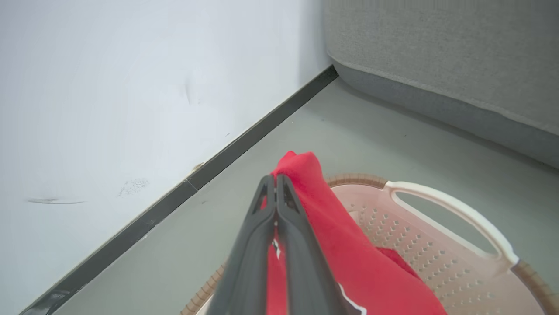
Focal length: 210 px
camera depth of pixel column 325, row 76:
0.563 metres
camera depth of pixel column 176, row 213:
0.442 metres
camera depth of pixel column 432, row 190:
0.180 metres
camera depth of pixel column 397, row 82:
0.370 metres
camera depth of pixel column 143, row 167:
0.362 metres
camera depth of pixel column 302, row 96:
0.539 metres
